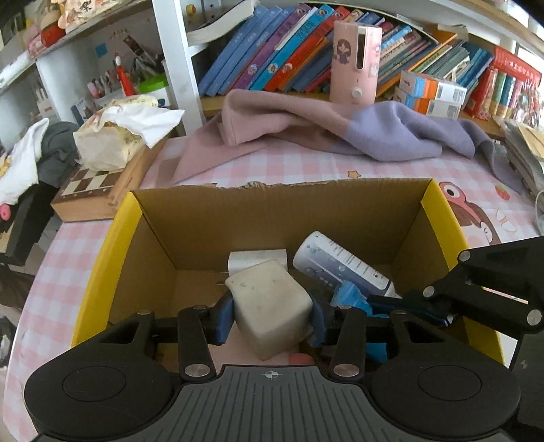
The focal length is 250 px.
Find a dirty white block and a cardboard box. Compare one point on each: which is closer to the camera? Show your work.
Dirty white block: pixel (272, 307), depth ~ 13.1 cm
Cardboard box: pixel (163, 258), depth ~ 22.4 cm
Comparison: 13.1 < 22.4
Closer to the camera: dirty white block
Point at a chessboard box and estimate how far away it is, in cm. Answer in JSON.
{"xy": [91, 195], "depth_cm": 28.8}
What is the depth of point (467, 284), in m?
0.092
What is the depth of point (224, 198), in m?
0.179
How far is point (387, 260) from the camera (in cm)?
23.1
